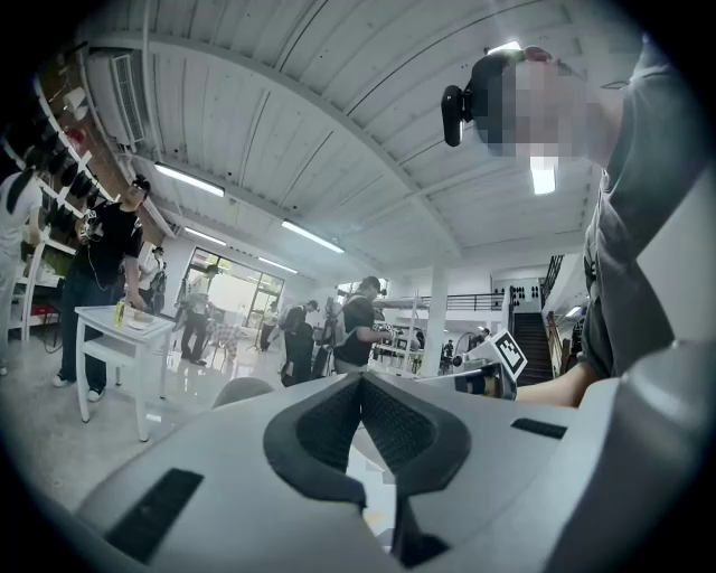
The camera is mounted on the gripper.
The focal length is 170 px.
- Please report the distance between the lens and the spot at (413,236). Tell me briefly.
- Depth: 2.77 meters.
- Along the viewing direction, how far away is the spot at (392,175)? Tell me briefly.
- About 1.50 meters from the camera.
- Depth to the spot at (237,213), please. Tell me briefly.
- Roughly 2.95 meters.
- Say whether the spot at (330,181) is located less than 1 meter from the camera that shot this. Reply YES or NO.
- NO
